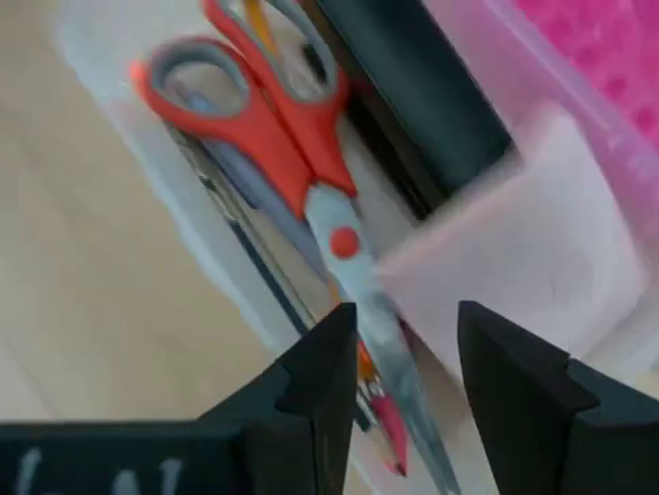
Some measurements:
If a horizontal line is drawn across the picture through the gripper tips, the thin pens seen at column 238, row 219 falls above it.
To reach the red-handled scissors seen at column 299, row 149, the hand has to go left.
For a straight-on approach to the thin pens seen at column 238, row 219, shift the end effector 61 mm to the left and 7 mm up.
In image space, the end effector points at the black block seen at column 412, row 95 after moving up.
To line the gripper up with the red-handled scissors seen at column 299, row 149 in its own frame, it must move 35 mm up.
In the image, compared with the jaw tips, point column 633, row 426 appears lower.
